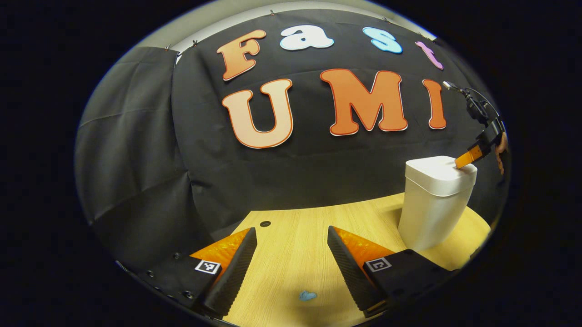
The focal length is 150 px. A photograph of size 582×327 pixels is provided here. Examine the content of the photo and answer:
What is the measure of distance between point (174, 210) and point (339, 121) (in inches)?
32.20

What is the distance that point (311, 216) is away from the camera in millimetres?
618

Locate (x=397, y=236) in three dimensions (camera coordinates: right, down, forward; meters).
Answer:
(0.371, 0.272, 0.344)

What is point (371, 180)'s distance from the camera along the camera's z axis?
1.873ft

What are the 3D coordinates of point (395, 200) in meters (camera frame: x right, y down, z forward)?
(0.508, 0.183, 0.553)

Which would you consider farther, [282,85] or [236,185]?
[236,185]

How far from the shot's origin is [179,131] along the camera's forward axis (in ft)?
1.75

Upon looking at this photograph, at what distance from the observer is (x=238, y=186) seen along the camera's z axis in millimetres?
673

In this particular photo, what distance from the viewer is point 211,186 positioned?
0.65 meters

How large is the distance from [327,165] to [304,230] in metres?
0.31

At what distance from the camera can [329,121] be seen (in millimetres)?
497

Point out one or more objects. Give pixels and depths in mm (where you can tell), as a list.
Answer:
- white garbage bin (434, 199)
- wooden table (295, 254): 405 mm

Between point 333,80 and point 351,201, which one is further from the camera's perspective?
point 351,201

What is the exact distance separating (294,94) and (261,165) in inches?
14.17

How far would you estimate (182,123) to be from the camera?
529 millimetres

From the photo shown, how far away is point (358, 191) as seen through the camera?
1.983 feet

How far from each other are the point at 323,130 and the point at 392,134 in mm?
290
